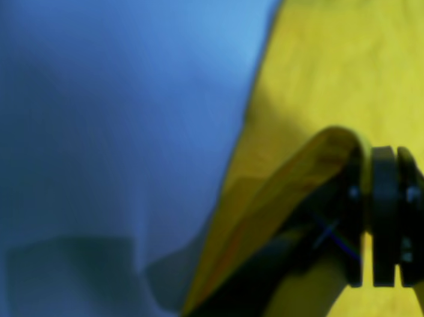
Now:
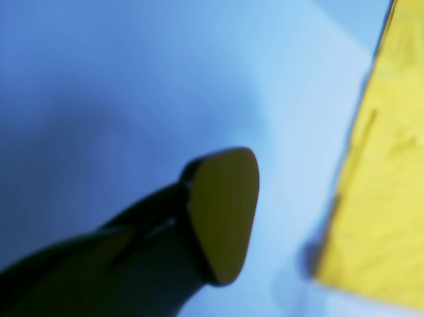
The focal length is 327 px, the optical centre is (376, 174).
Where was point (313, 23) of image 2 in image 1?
out of view
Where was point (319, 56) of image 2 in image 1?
out of view
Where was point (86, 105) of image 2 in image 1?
out of view
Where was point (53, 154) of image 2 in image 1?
out of view
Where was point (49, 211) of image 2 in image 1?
out of view
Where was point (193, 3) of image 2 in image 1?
out of view
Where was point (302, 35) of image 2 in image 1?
out of view
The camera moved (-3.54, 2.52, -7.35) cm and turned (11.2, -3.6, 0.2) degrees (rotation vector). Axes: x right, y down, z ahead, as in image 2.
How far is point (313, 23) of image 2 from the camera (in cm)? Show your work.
Match in image 1: out of view, so can't triangulate
Depth: about 27.2 cm
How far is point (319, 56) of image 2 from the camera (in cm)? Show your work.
Match in image 1: out of view, so can't triangulate
Depth: about 26.4 cm
